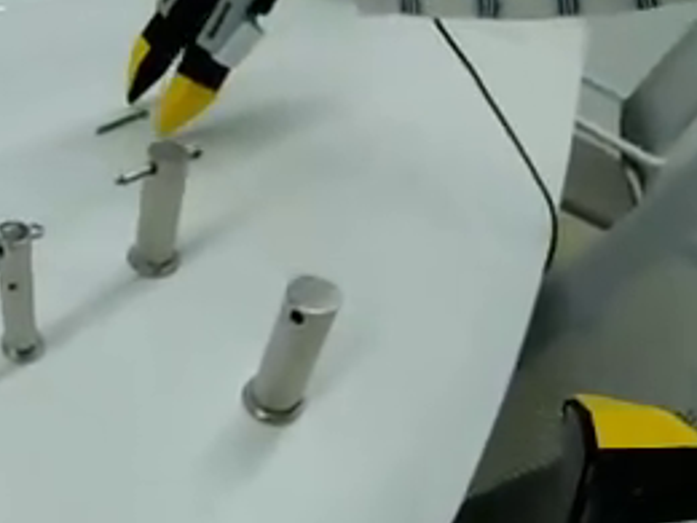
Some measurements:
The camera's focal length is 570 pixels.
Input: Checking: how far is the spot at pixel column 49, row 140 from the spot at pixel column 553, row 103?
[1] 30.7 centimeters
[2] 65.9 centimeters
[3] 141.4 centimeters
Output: [2] 65.9 centimeters
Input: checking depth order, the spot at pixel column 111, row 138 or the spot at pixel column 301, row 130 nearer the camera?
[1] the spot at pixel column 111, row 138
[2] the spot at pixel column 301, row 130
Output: [1] the spot at pixel column 111, row 138
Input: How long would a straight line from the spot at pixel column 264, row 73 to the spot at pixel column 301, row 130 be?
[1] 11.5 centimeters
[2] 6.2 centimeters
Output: [1] 11.5 centimeters
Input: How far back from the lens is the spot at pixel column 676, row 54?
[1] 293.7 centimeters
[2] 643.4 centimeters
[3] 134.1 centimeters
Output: [3] 134.1 centimeters
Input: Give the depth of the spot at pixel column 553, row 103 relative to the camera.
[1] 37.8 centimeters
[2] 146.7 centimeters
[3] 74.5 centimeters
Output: [3] 74.5 centimeters
